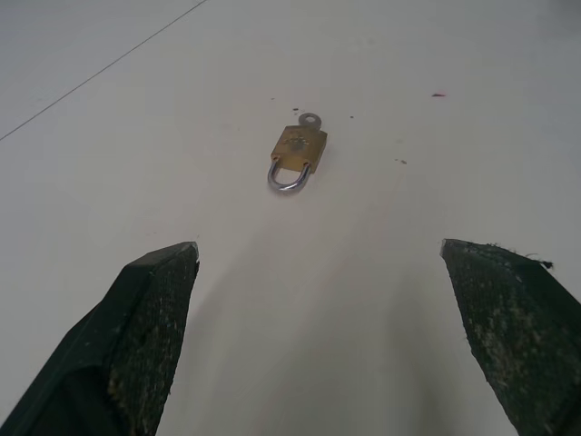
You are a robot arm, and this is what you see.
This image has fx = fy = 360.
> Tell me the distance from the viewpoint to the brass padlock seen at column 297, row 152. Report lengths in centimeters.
Roughly 17.9 cm
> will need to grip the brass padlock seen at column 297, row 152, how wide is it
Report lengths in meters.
Roughly 0.024 m
